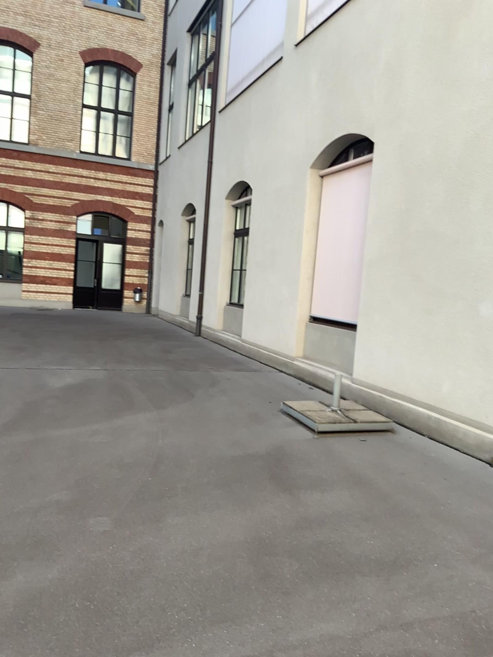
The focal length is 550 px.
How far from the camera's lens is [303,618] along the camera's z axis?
92.4 inches

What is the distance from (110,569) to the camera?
2627 mm

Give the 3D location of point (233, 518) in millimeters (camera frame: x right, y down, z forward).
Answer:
(-83, 1140, 3275)

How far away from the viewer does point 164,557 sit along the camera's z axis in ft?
9.09

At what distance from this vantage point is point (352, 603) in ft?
8.13

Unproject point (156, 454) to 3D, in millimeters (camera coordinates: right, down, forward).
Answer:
(-714, 1003, 4328)

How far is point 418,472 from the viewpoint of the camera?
4.32 metres

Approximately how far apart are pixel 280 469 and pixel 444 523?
4.08 feet

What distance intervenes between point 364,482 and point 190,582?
1.85 m

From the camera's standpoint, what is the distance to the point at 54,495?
347cm

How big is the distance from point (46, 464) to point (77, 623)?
191 cm

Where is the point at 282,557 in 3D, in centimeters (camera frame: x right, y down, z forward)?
(18, 119, 285)

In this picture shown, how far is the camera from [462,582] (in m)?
2.72

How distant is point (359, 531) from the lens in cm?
321

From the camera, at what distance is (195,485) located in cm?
376
